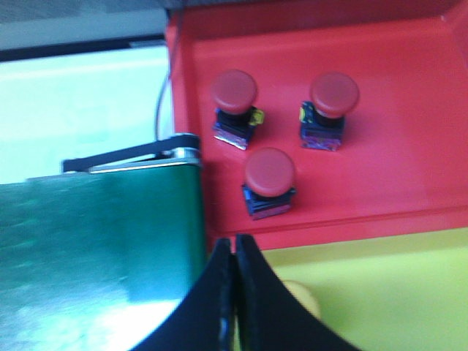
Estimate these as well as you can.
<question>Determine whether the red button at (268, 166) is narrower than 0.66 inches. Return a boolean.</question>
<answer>false</answer>
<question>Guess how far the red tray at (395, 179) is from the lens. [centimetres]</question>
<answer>33.8</answer>
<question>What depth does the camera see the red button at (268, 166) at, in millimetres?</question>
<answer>260</answer>
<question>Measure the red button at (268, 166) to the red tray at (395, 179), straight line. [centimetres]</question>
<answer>14.8</answer>
